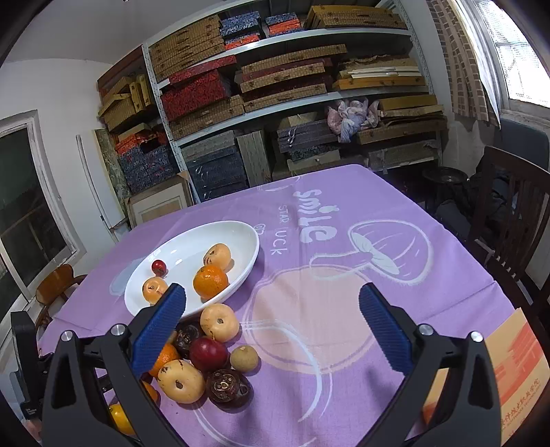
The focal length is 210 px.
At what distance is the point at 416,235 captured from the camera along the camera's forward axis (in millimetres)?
270

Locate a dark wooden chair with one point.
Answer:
(516,220)

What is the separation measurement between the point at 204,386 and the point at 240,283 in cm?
13.9

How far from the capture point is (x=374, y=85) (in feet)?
3.20

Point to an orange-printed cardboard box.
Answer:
(509, 371)

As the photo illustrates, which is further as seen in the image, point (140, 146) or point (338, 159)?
point (140, 146)

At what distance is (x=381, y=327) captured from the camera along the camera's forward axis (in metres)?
0.08

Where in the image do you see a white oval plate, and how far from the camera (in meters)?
(138, 296), 0.299 meters

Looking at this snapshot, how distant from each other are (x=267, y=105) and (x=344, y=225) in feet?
3.63

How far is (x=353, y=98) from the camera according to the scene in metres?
1.12

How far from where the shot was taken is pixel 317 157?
1285 millimetres

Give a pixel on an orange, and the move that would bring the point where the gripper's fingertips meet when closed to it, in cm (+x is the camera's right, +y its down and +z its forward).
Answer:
(210,281), offset (-7.8, 3.3, 12.5)

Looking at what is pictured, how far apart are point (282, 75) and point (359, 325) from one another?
1321mm

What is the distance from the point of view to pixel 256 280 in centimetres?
29.6

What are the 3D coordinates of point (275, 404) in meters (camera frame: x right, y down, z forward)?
(0.004, 0.155, 0.136)

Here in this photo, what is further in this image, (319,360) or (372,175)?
(372,175)

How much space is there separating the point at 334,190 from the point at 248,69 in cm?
115.7

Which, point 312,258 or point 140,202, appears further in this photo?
point 140,202

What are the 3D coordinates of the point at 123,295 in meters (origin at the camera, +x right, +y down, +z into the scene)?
(-0.313, 0.146, 0.347)

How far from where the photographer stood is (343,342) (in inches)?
6.90

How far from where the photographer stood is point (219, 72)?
1.02 metres
